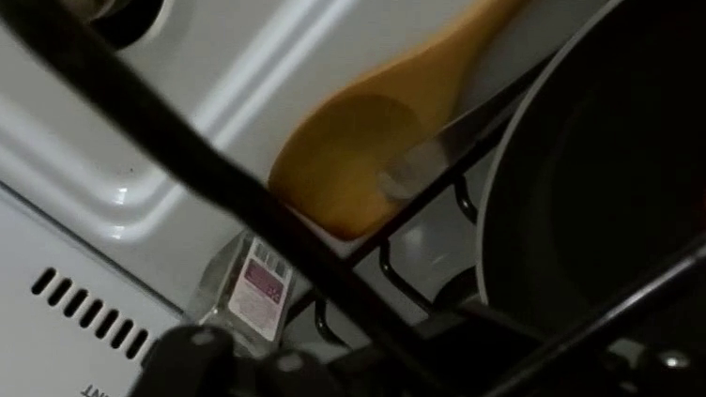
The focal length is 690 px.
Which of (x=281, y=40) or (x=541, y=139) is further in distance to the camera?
(x=281, y=40)

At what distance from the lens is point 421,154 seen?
35.5 cm

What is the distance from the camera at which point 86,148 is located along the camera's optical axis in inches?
16.09

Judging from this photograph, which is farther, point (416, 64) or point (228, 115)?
point (228, 115)

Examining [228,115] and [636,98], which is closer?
[636,98]

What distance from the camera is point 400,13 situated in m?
0.340

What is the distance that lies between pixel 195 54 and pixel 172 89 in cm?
2.6

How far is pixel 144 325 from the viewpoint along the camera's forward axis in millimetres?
410

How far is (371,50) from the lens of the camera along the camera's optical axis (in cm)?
35.0

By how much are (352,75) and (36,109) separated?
0.629 feet

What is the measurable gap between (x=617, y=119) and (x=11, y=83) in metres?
0.327

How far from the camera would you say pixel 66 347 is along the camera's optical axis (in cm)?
37.9

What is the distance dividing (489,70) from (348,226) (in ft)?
0.355

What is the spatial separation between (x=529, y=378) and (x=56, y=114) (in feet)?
1.174

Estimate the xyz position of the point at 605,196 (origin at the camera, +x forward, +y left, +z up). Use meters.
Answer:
(0.332, -0.118, 0.000)

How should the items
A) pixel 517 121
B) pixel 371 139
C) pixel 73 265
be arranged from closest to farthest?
1. pixel 517 121
2. pixel 371 139
3. pixel 73 265

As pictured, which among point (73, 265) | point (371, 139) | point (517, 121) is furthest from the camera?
point (73, 265)

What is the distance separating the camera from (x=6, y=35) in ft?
1.253

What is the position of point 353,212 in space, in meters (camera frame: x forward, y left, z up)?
(0.372, 0.000, -0.008)

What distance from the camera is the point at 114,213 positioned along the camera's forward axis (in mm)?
413

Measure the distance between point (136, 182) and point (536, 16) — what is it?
0.242m

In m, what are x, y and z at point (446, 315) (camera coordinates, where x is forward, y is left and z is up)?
(0.146, -0.020, -0.025)

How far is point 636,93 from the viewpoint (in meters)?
0.311
